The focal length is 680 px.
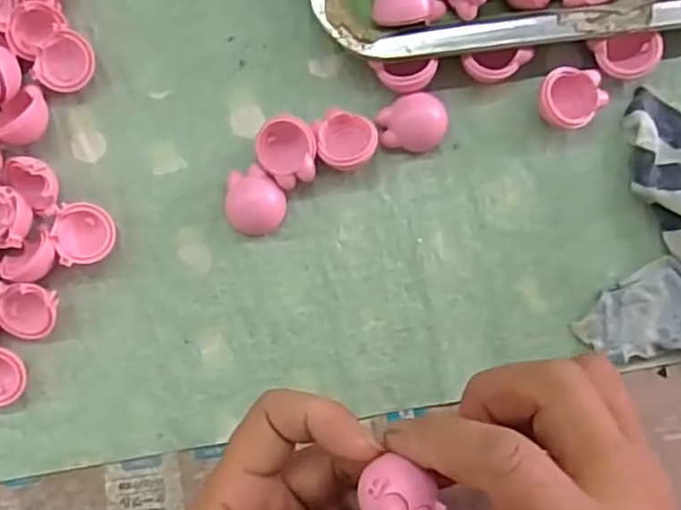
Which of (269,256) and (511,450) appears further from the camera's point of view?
(269,256)

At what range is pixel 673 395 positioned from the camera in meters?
0.340

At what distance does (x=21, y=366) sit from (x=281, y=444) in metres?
0.143

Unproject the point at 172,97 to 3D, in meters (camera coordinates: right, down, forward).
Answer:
(-0.085, -0.080, 0.342)

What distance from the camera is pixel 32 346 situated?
331 millimetres

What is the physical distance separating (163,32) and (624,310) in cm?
26.7

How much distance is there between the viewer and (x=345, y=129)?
1.088 feet

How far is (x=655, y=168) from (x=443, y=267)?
0.357 feet

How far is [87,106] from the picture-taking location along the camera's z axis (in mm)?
341

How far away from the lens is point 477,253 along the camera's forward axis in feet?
1.123

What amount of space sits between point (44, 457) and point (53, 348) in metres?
0.054

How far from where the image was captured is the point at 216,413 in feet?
1.085

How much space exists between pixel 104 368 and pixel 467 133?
0.216 m

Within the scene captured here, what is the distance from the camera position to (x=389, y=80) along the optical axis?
33.1 centimetres

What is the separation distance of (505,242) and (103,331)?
0.205 meters

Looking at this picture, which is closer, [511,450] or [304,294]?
[511,450]

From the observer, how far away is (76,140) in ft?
1.113

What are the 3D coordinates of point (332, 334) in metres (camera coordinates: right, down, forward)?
(-0.004, 0.039, 0.337)

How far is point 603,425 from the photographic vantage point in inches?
9.12

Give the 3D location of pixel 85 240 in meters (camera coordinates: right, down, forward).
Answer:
(-0.125, -0.007, 0.328)

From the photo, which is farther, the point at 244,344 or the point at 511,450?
the point at 244,344
